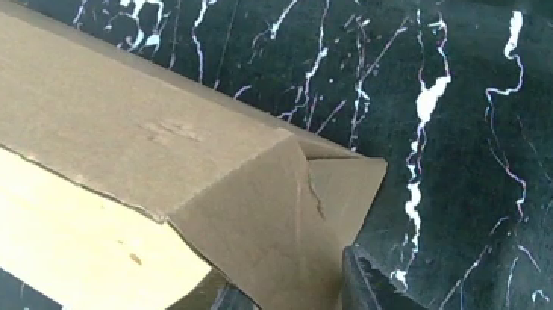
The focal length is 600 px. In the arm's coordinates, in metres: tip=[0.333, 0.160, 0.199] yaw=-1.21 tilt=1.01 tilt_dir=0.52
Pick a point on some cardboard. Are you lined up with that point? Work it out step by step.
Cardboard: pixel (109, 180)
Where the gripper would land if lowered straight down: (295, 257)
Offset right in the image ≈ -0.028 m
Offset up in the image ≈ 0.016 m
Image right, in the arm's axes = (cos(yaw), sin(yaw)) = (cos(-1.21), sin(-1.21)) = (0.353, -0.936)
Image up, in the arm's axes = (-sin(yaw), cos(yaw)) = (0.936, 0.353)
Move = offset right * image right + offset up * image up = -0.028 * (0.353, -0.936) + 0.016 * (0.936, 0.353) = (0.005, 0.032) m
Goal = tip + move = (0.333, 0.160) + (0.005, 0.032) = (0.338, 0.192) m
Distance to move = sqrt(0.005^2 + 0.032^2) = 0.032 m
Lined up (within 0.02 m)? 0.032 >= 0.02, so no
